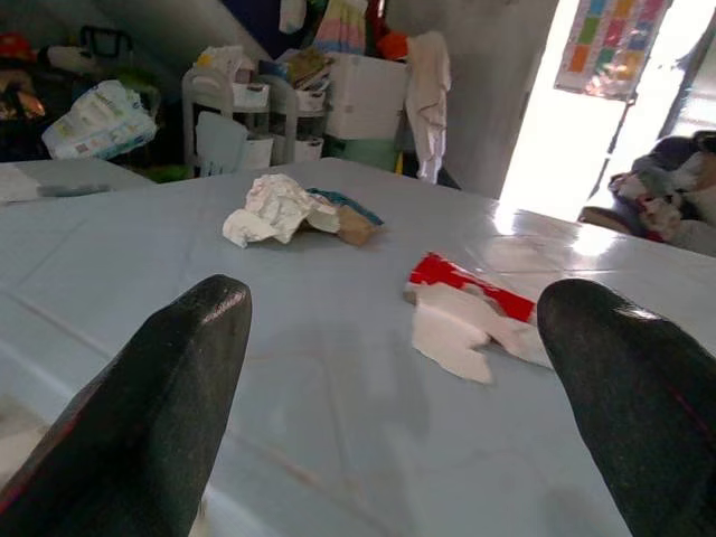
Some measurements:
Looking at the wrapper located at 464,308 and the spot at pixel 568,307, the one further back is the wrapper located at 464,308.
Looking at the spot at pixel 520,258 and the spot at pixel 479,398, the one further back is the spot at pixel 520,258.
Looking at the spot at pixel 275,190 and the spot at pixel 226,517, the one further back is the spot at pixel 275,190.
The direct distance between the spot at pixel 520,258 and the wrapper located at 464,308 works out to 0.252 m.
Measured in 3D, the distance from the spot at pixel 275,190 to the spot at pixel 479,398 is 0.292 m.
Between the spot at pixel 458,493 and the spot at pixel 297,478, the distance is 0.078 m.
The Euclidean distance from the spot at pixel 568,307 to the spot at pixel 226,517 measures 0.167 m.
